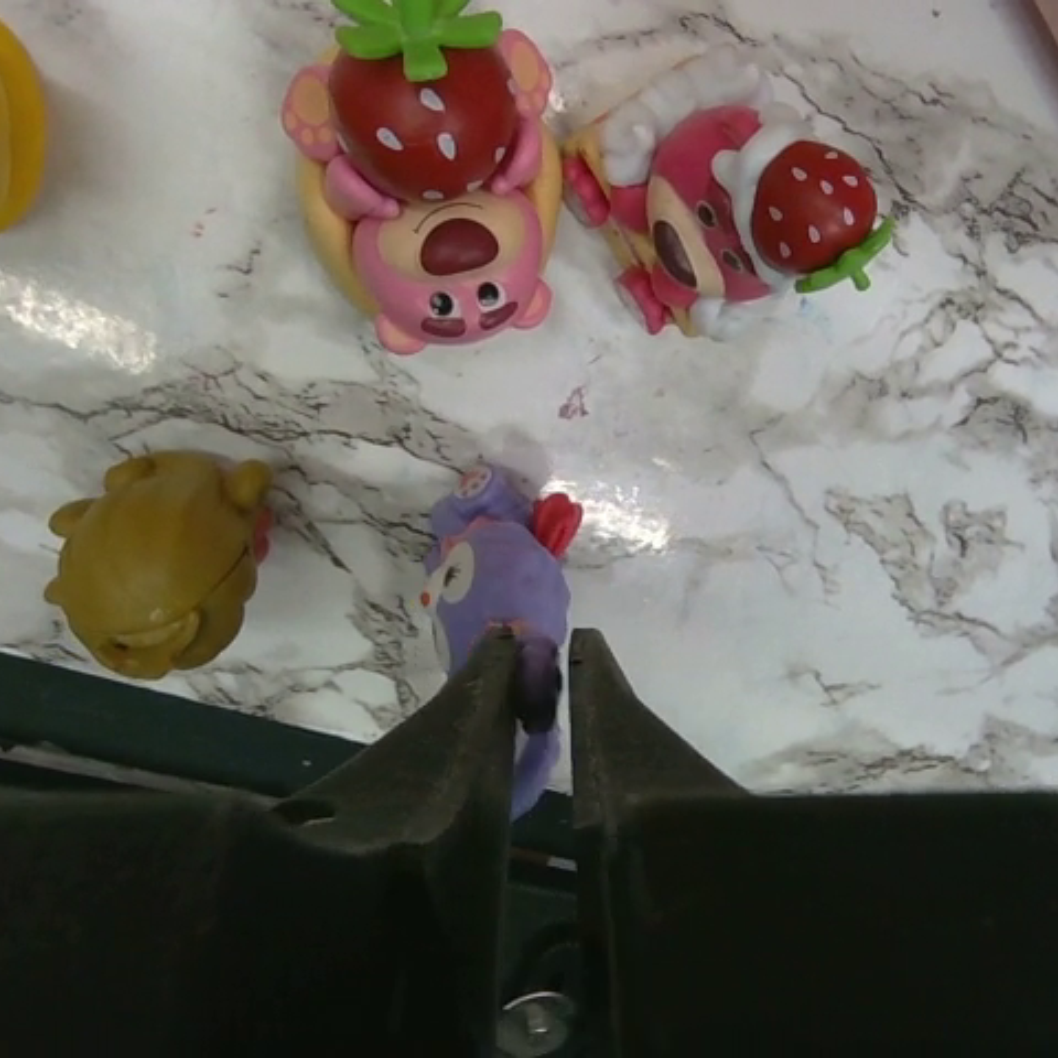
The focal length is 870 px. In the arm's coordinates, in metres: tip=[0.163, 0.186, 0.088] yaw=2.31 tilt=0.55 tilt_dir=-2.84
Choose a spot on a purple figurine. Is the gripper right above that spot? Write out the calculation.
Purple figurine: pixel (501, 541)
Where the gripper would land: (543, 647)
Offset right in the picture ~ -0.002 m
Offset up in the picture ~ 0.008 m
Picture right, in the arm's axes = (cos(yaw), sin(yaw)) = (cos(2.31), sin(2.31)) = (-0.674, 0.739)
Picture up, in the arm's axes = (-sin(yaw), cos(yaw)) = (-0.739, -0.674)
Move = offset right * picture right + offset up * picture up = -0.002 * (-0.674, 0.739) + 0.008 * (-0.739, -0.674) = (-0.005, -0.007) m
New position = tip + move = (0.163, 0.186) + (-0.005, -0.007) = (0.158, 0.179) m
Distance to move = sqrt((-0.005)**2 + (-0.007)**2) = 0.009 m
Lined up (within 0.02 m)? 0.009 < 0.02, so yes
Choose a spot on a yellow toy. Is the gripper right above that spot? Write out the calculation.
Yellow toy: pixel (164, 552)
Where the gripper would land: (543, 647)
Offset right in the picture ~ -0.064 m
Offset up in the picture ~ 0.013 m
Picture right, in the arm's axes = (cos(yaw), sin(yaw)) = (cos(2.31), sin(2.31)) = (-0.674, 0.739)
Picture up, in the arm's axes = (-sin(yaw), cos(yaw)) = (-0.739, -0.674)
Move = offset right * picture right + offset up * picture up = -0.064 * (-0.674, 0.739) + 0.013 * (-0.739, -0.674) = (0.034, -0.056) m
New position = tip + move = (0.163, 0.186) + (0.034, -0.056) = (0.197, 0.130) m
Distance to move = sqrt(0.034**2 + (-0.056)**2) = 0.066 m
Lined up (within 0.02 m)? 0.066 >= 0.02, so no
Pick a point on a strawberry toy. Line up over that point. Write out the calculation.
Strawberry toy: pixel (424, 93)
Where the gripper would land: (543, 647)
Offset right in the picture ~ -0.013 m
Offset up in the picture ~ 0.087 m
Picture right, in the arm's axes = (cos(yaw), sin(yaw)) = (cos(2.31), sin(2.31)) = (-0.674, 0.739)
Picture up, in the arm's axes = (-sin(yaw), cos(yaw)) = (-0.739, -0.674)
Move = offset right * picture right + offset up * picture up = -0.013 * (-0.674, 0.739) + 0.087 * (-0.739, -0.674) = (-0.056, -0.068) m
New position = tip + move = (0.163, 0.186) + (-0.056, -0.068) = (0.107, 0.118) m
Distance to move = sqrt((-0.056)**2 + (-0.068)**2) = 0.088 m
Lined up already (within 0.02 m)? 0.088 >= 0.02, so no
